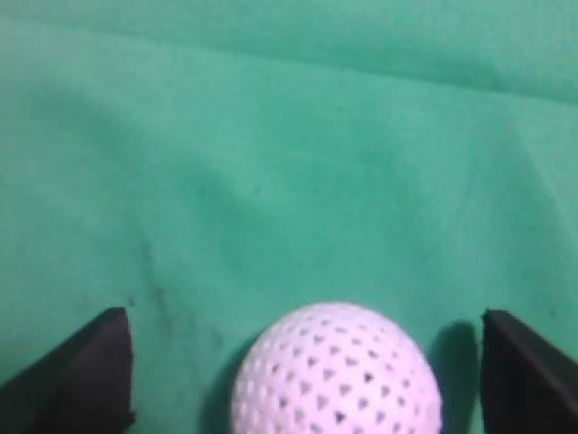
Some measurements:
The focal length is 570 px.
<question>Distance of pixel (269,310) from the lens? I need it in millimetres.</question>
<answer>136mm</answer>
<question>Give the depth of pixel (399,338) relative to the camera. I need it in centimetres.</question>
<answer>11.0cm</answer>
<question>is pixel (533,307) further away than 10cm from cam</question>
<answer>Yes</answer>
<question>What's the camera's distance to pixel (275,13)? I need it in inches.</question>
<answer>5.1in</answer>
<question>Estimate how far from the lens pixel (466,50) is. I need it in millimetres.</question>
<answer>130mm</answer>
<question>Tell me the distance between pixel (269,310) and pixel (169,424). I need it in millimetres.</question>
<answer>35mm</answer>
